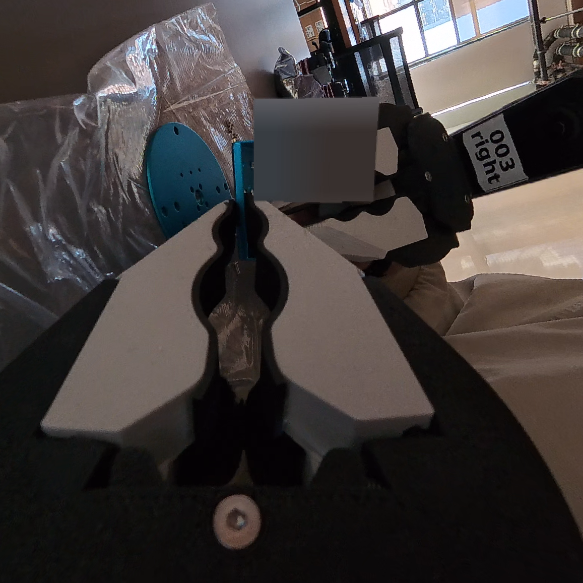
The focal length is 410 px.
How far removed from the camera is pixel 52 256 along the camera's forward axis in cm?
10.7

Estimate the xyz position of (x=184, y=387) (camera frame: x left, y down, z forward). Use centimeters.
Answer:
(1.9, 1.6, 7.1)

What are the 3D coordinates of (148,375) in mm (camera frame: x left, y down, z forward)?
(26, 15, 72)

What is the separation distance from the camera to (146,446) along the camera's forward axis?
0.066m

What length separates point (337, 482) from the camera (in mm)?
62

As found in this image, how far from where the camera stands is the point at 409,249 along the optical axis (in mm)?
212

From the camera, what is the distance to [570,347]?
0.295m

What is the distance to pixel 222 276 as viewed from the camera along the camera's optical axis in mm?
104

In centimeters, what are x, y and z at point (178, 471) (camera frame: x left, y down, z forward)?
(4.2, 6.3, 15.0)

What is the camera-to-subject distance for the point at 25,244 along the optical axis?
0.096 meters

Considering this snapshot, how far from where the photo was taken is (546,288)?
0.346m

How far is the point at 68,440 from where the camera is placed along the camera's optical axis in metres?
0.063
